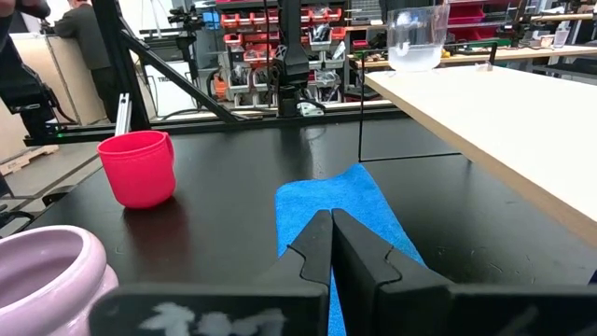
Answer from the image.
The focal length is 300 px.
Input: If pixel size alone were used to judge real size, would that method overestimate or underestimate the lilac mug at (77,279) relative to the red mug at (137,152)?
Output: overestimate
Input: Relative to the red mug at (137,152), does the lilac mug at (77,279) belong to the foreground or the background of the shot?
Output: the foreground
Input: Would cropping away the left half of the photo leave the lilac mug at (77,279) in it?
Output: no
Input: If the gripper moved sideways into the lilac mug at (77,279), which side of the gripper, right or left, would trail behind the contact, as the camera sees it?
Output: right
